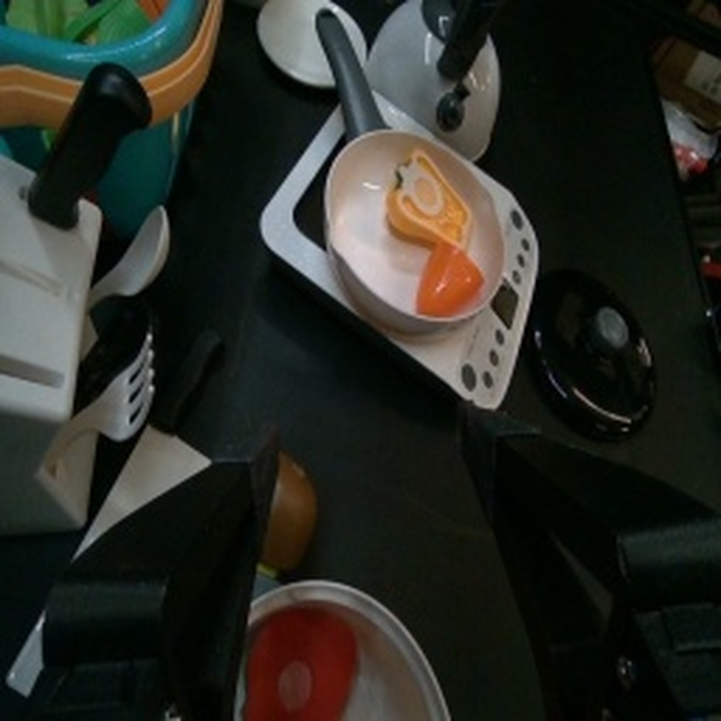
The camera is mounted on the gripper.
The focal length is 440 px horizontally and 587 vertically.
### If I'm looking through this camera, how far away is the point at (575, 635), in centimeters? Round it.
10 cm from the camera.

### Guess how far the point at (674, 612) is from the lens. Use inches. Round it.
Its depth is about 3 in.

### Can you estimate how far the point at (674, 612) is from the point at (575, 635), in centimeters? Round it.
Around 3 cm.

